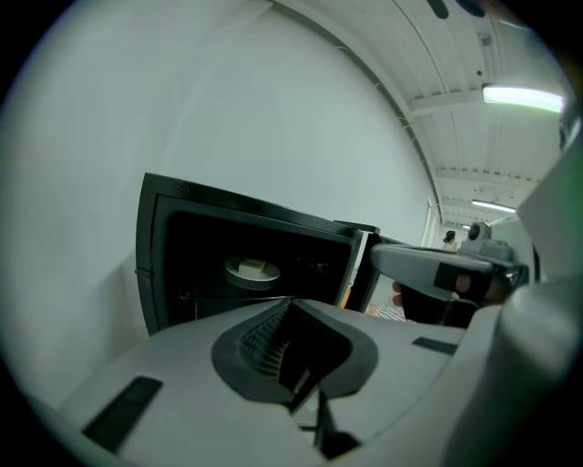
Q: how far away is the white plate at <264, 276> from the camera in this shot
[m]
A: 0.33
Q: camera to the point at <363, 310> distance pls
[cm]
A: 24
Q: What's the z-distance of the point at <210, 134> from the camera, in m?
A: 0.46
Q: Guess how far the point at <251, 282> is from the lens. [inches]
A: 11
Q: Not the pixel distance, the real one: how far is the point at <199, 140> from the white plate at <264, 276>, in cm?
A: 59
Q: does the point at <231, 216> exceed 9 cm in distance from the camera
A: yep
